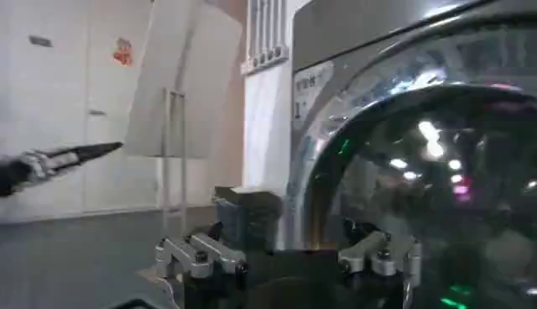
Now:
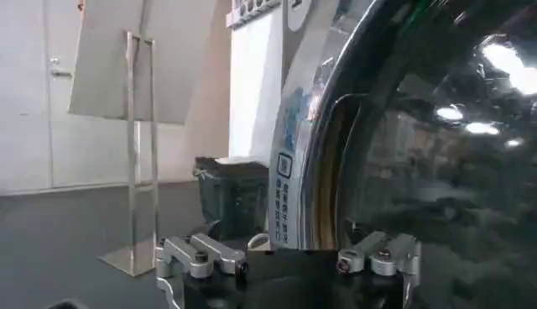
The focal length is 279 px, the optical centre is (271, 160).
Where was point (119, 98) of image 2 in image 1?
[160, 142]
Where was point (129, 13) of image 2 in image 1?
[170, 77]
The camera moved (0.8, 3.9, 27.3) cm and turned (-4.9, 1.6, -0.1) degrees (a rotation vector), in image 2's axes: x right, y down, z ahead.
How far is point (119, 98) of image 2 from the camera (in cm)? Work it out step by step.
Same point in image 1: (160, 142)
Lens distortion: small
With the camera's turn undone = (160, 142) rotated by (4.9, -1.6, 0.1) degrees = (150, 117)
Disparity in x = 150 - 119 = 31 px
Pixels from centre = 150 - 271 = -121 px
Depth = (focal length * move right - pixels from centre * move ahead) / disparity = (279 * 0.8 - (-121) * 27.3) / 31 = (223.2 - (-3303.3)) / 31 = 3526.5 / 31 = 113.8 cm
